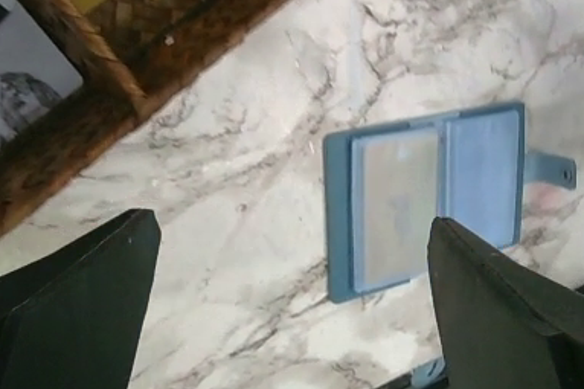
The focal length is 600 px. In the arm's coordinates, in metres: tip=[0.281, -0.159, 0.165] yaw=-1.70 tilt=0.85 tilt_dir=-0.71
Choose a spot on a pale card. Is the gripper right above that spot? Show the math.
Pale card: pixel (394, 211)
Going straight down, the gripper lands at: (124, 144)
Error right in the image ≈ 0.154 m
Error up in the image ≈ -0.054 m
Image right, in the arm's axes = (cos(yaw), sin(yaw)) = (cos(-1.70), sin(-1.70)) = (-0.129, -0.992)
Image up, in the arm's axes = (-sin(yaw), cos(yaw)) = (0.992, -0.129)
Move = error right · image right + error up · image up = 0.154 · (-0.129, -0.992) + (-0.054) · (0.992, -0.129) = (-0.073, -0.146) m
Goal = tip + move = (0.281, -0.159) + (-0.073, -0.146) = (0.208, -0.305) m
Length of the move = √((-0.073)² + (-0.146)²) = 0.163 m
Lined up (within 0.02 m)? 0.163 ≥ 0.02, so no
